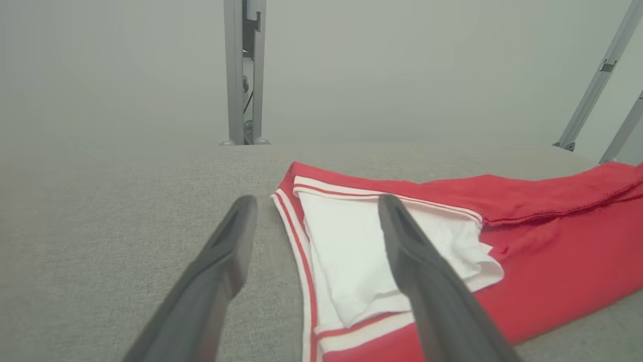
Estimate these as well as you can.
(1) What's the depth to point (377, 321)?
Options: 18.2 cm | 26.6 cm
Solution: 18.2 cm
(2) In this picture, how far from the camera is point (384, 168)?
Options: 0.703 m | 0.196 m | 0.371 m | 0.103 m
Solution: 0.371 m
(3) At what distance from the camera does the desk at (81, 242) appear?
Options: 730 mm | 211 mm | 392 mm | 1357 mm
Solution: 211 mm
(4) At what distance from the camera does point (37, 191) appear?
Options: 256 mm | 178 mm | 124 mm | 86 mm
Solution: 256 mm
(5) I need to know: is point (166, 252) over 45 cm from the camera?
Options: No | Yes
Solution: No
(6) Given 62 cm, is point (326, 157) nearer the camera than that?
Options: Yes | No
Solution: Yes
